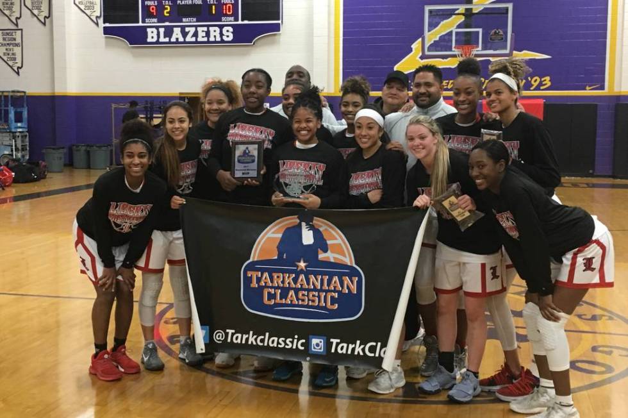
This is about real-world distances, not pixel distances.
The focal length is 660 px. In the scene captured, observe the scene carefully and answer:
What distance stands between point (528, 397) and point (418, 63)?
40.8ft

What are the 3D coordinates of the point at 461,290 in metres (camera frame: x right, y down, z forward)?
(0.86, 0.47, 3.84)

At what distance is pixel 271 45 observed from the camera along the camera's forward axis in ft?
51.0

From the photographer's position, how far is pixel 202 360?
4039 millimetres

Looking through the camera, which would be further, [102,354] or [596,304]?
[596,304]

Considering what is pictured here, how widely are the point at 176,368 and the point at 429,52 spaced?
1223 cm

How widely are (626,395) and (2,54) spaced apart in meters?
17.2

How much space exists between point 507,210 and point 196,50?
1384 centimetres

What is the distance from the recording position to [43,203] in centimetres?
1088

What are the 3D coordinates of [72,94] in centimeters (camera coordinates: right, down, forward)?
(-617, -293, 1680)

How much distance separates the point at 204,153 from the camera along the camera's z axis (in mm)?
4246

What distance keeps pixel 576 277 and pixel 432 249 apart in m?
0.87

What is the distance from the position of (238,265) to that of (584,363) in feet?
7.31

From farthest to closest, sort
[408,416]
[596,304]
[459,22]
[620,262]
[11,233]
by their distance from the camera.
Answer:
1. [459,22]
2. [11,233]
3. [620,262]
4. [596,304]
5. [408,416]

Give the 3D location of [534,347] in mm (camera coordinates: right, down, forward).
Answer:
(1136, 714, 3377)

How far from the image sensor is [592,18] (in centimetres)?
1421

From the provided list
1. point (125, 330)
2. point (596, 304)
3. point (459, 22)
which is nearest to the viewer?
point (125, 330)

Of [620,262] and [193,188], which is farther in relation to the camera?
[620,262]

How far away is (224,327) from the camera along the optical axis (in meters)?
3.74

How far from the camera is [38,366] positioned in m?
3.95

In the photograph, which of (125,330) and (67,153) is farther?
(67,153)

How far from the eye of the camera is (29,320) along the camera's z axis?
4.85m

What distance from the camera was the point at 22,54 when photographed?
16.8 meters
